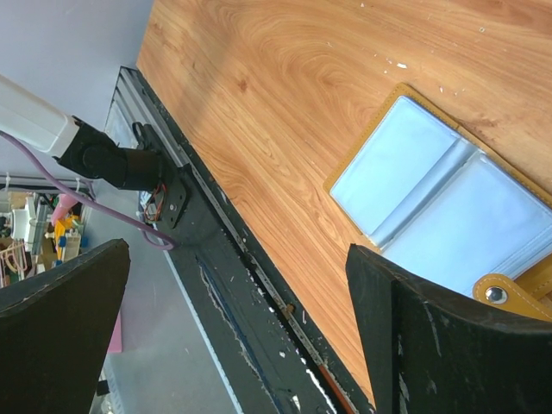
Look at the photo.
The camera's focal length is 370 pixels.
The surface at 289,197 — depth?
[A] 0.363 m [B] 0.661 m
A
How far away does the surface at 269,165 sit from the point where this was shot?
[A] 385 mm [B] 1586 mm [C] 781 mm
A
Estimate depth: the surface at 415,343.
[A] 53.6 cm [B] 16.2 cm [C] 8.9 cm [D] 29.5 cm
C
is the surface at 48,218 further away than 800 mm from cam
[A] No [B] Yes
B
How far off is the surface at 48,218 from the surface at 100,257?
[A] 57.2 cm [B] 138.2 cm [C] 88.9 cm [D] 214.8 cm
B
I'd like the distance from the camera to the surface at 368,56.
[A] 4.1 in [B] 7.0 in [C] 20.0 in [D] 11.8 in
D
